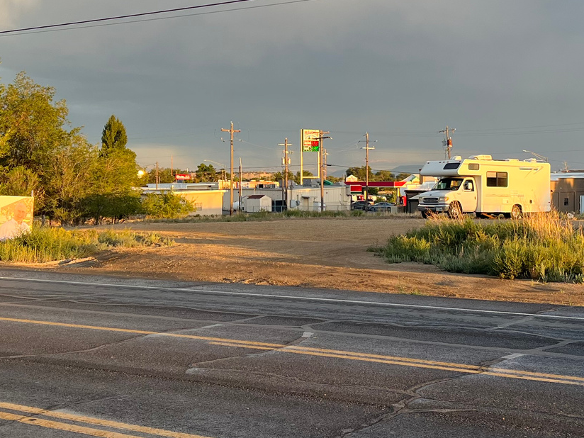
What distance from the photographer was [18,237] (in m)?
27.4

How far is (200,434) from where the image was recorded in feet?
21.5

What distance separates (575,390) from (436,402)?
52.1 inches

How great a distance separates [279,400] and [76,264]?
1679cm

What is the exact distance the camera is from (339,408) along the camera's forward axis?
7.27 metres

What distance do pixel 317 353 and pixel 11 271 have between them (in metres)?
13.4

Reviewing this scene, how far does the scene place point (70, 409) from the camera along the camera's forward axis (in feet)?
24.1

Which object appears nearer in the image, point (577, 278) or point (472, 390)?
point (472, 390)

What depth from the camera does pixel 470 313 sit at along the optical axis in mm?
13181

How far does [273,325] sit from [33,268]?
12020 mm

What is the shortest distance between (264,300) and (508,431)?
28.7ft

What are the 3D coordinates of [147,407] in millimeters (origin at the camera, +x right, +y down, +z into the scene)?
(-1135, 1488, 7335)

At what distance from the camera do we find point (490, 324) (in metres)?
12.0

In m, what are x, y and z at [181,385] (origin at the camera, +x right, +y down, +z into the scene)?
(-0.96, 1.45, 8.09)

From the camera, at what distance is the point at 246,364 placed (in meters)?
9.07

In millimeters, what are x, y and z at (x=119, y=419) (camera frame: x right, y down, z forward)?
(-1290, 1503, 6971)

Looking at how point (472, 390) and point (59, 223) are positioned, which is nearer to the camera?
point (472, 390)

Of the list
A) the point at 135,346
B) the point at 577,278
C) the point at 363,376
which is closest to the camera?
the point at 363,376

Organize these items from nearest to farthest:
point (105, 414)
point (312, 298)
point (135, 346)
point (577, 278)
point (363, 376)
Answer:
point (105, 414), point (363, 376), point (135, 346), point (312, 298), point (577, 278)

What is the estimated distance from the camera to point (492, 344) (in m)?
10.4

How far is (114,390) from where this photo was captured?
26.1 ft

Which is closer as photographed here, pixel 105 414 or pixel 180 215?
pixel 105 414

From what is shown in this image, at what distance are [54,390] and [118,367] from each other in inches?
40.1
